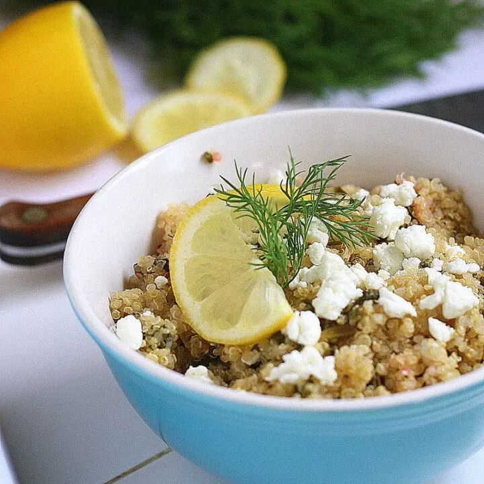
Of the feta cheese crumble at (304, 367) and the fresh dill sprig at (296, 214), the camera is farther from the fresh dill sprig.
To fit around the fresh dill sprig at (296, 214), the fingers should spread 0.06 metres.
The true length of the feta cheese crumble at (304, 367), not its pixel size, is 0.02 metres.
